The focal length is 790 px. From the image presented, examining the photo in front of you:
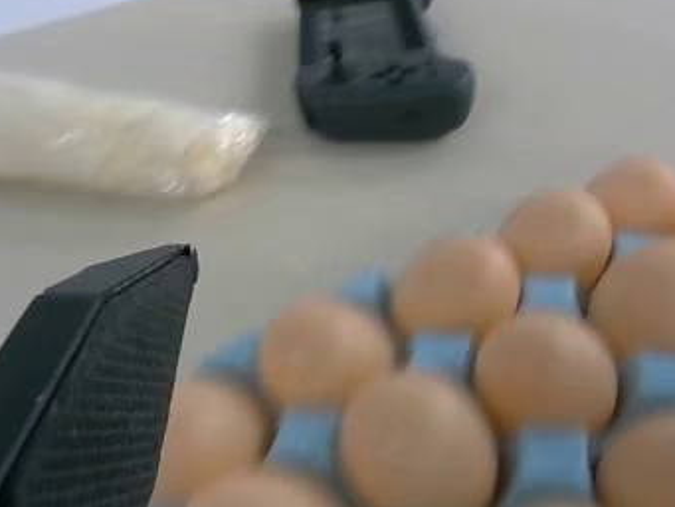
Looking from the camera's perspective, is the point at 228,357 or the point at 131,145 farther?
the point at 131,145

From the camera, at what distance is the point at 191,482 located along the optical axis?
19.4 centimetres

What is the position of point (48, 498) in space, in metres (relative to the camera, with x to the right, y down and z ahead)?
(-0.023, 0.020, 0.065)

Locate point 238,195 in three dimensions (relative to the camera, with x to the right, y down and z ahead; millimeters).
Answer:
(-47, -28, 375)

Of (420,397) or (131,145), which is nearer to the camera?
(420,397)

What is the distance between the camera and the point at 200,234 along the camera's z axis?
35.1 centimetres

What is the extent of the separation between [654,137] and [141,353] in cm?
37.6

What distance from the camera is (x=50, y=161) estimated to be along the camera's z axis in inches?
15.23

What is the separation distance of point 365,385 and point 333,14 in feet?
1.135

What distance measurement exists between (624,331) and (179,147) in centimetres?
22.3

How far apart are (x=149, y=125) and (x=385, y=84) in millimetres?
118

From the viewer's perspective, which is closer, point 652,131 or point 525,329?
point 525,329

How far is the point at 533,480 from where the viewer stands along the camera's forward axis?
0.627 feet

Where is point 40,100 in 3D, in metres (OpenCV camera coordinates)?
(-0.145, -0.076, 0.392)

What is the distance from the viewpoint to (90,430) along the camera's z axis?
72 millimetres

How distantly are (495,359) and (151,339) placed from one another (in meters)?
0.145

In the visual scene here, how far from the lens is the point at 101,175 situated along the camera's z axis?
381mm

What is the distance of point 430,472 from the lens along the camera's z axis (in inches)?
7.34

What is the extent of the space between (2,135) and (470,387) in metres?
0.281

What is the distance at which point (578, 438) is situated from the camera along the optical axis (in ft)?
0.657

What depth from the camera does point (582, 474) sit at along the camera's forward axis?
7.55 inches
